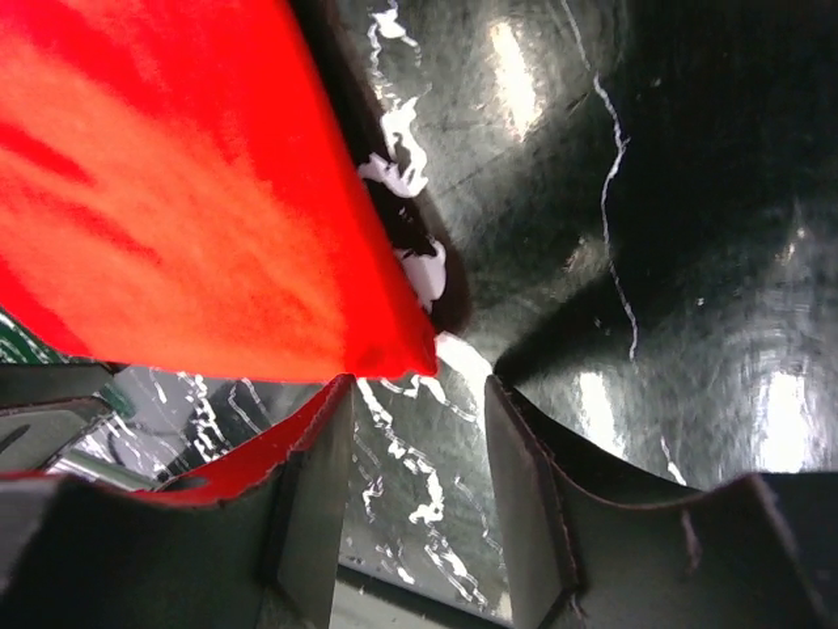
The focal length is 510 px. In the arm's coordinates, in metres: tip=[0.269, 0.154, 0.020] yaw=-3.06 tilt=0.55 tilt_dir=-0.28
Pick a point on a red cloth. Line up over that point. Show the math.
Red cloth: at (190, 228)
Spot straight below the gripper: (430, 371)
Gap right in the picture ≈ -0.075 m
Gap up in the picture ≈ 0.034 m
Picture right, in the arm's axes = (cos(yaw), sin(yaw)) = (cos(-3.06), sin(-3.06)) = (-0.997, -0.082)
Picture up, in the arm's axes = (-sin(yaw), cos(yaw)) = (0.082, -0.997)
Move = gap right × picture right + gap up × picture up = -0.075 × (-0.997, -0.082) + 0.034 × (0.082, -0.997) = (0.078, -0.028) m
Goal = tip + move = (0.269, 0.154) + (0.078, -0.028) = (0.347, 0.126) m
Length of the move = √(0.078² + (-0.028)²) = 0.083 m
Lined up before the move (within 0.02 m)? 0.083 ≥ 0.02, so no
